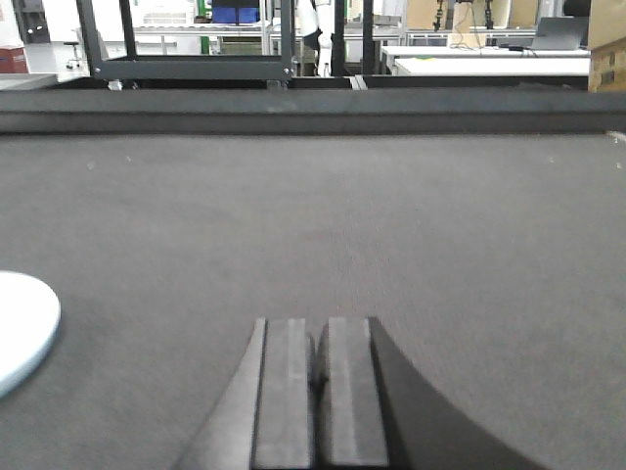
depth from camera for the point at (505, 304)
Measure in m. About 0.42 metres from the camera.
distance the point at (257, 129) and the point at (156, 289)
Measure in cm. 57 centimetres or so.
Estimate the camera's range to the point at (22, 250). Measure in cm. 52 centimetres.
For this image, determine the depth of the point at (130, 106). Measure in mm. Around 936 millimetres.
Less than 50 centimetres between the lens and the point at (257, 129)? No.
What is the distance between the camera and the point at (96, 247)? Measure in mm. It's about 524 millimetres away.
